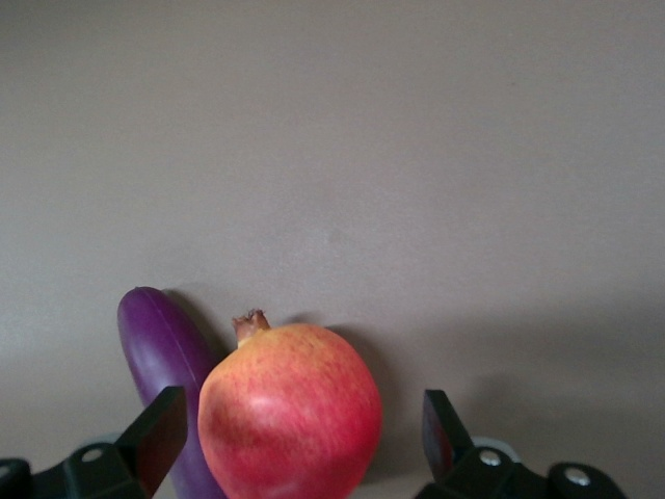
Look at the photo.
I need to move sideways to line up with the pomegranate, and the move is 0.6 cm left.
